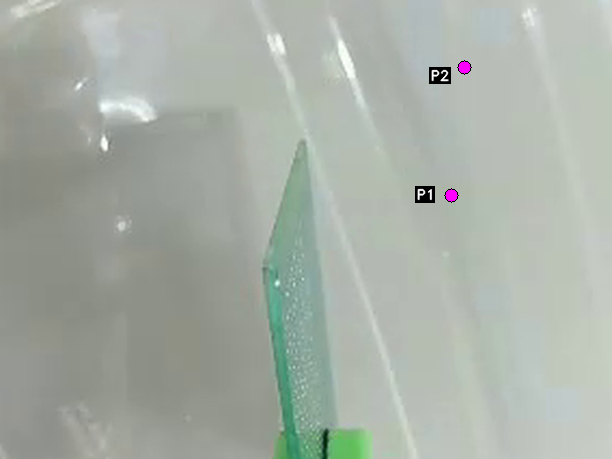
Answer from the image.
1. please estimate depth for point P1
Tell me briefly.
It's about 242mm away.
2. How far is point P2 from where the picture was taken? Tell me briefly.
It's about 236mm away.
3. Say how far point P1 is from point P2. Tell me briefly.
About 40mm apart.
